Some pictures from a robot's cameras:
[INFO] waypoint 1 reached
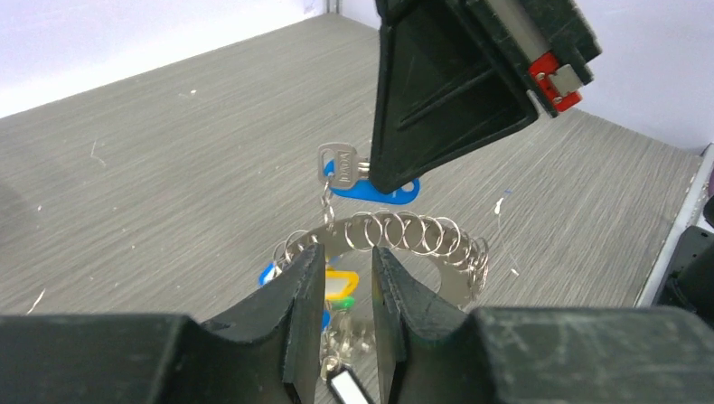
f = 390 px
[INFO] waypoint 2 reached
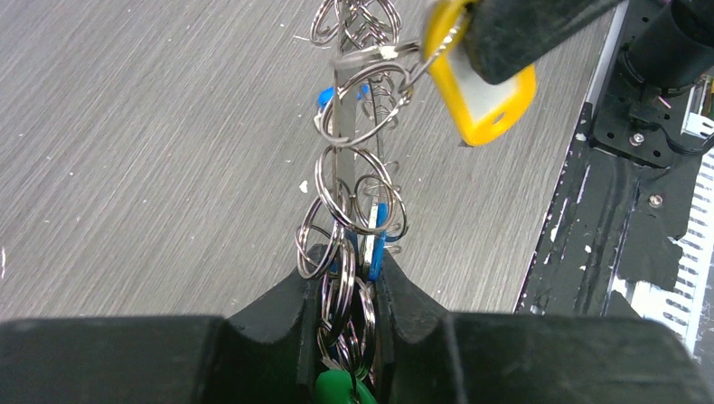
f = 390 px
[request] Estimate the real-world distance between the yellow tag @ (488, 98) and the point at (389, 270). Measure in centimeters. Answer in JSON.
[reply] {"answer_cm": 5.3}
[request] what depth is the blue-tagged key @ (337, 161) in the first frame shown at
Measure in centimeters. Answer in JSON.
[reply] {"answer_cm": 19.0}
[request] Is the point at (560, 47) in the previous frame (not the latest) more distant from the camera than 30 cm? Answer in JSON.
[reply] {"answer": false}
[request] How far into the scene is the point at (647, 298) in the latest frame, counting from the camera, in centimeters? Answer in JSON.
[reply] {"answer_cm": 29.7}
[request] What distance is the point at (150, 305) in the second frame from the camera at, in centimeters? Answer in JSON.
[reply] {"answer_cm": 29.1}
